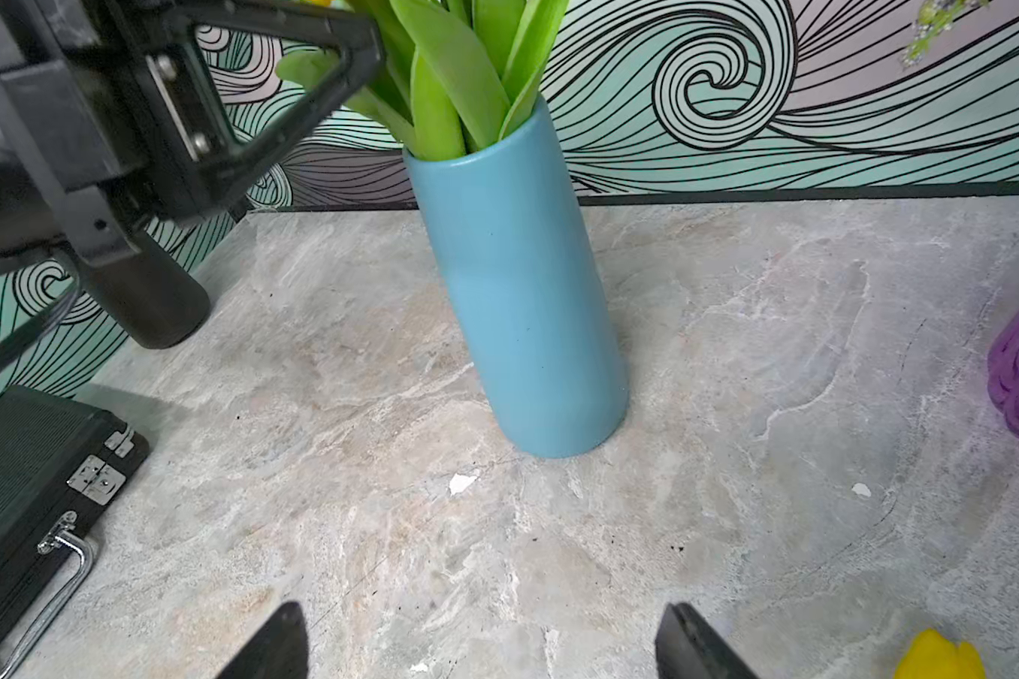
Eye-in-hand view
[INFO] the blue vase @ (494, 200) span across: 3.2 inches
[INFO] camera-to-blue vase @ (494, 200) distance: 9.1 inches
